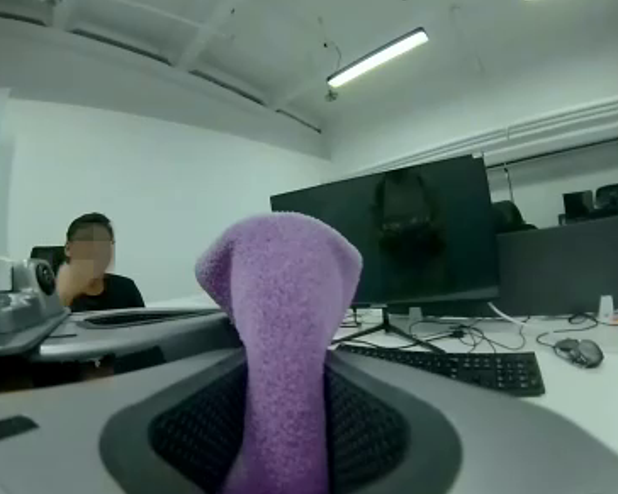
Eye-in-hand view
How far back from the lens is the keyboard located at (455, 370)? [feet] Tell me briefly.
1.5 ft from the camera.

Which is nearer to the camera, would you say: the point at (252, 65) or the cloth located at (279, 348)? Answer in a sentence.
That would be the cloth located at (279, 348).

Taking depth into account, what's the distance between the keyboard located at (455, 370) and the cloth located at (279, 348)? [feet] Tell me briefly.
~1.6 ft

